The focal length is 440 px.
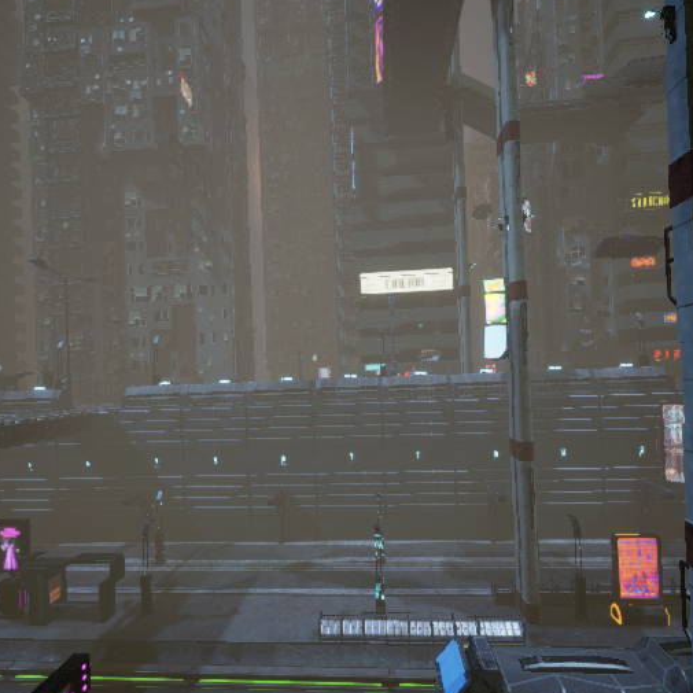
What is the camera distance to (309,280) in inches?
3109

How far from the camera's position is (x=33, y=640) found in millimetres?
23877

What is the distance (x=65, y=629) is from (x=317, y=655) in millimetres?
15251

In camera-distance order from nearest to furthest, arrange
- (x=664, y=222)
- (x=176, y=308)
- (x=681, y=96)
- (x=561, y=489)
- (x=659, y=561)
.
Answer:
(x=681, y=96) < (x=659, y=561) < (x=561, y=489) < (x=664, y=222) < (x=176, y=308)

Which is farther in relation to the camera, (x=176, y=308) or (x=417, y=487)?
(x=176, y=308)

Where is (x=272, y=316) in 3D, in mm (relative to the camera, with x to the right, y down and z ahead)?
(-13361, -5162, 79103)

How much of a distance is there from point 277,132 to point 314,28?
18622 millimetres

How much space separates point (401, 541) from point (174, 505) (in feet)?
66.7

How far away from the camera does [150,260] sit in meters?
55.4

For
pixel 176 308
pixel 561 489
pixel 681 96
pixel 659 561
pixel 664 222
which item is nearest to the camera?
pixel 681 96

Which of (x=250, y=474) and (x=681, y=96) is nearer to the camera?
(x=681, y=96)

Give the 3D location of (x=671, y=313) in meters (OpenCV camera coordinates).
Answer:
(33.19, -3.22, 45.36)

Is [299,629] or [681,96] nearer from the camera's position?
[681,96]

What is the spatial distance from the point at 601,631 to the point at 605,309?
3586 centimetres

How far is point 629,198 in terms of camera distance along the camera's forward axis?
1827 inches

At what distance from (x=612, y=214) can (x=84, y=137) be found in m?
62.3

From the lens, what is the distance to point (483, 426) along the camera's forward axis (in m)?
36.8

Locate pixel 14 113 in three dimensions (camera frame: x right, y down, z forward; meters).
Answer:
(-51.79, -36.05, 70.53)

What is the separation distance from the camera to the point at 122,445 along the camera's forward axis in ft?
129

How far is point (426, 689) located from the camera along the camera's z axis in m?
20.0

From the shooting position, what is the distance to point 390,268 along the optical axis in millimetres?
50183

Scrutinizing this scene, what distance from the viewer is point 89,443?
39559 mm

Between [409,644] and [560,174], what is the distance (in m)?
47.2
